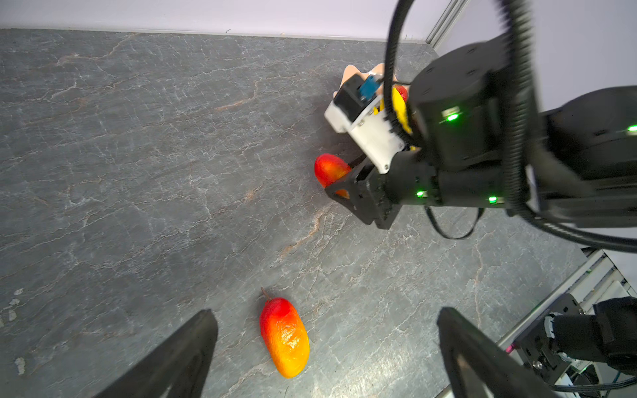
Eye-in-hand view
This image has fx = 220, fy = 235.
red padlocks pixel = no red padlocks in view
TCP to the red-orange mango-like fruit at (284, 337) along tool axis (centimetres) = 9.7
